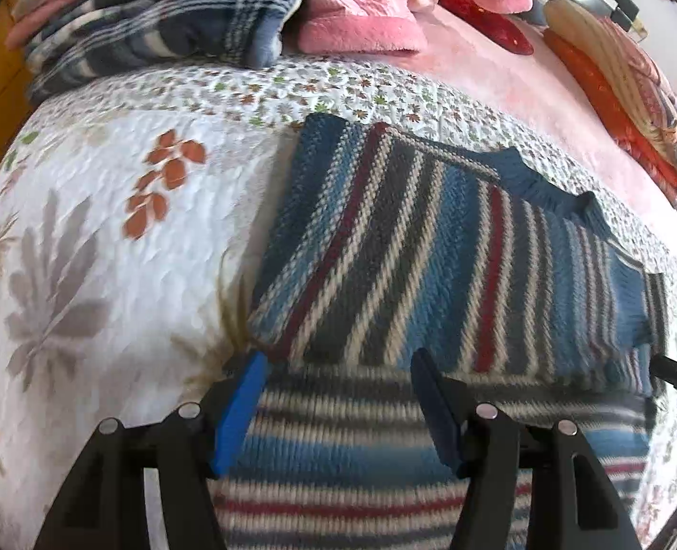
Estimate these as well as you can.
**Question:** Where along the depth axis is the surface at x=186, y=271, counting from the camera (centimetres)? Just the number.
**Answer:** 17.2

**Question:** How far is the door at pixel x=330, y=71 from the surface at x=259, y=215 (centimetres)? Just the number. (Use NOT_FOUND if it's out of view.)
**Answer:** NOT_FOUND

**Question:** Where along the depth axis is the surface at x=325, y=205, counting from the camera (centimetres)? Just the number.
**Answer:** 18.1

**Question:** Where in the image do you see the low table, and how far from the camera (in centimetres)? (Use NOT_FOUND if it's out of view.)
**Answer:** NOT_FOUND

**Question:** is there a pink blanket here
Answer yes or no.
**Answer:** yes

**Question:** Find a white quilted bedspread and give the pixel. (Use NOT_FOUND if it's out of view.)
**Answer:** x=97, y=237

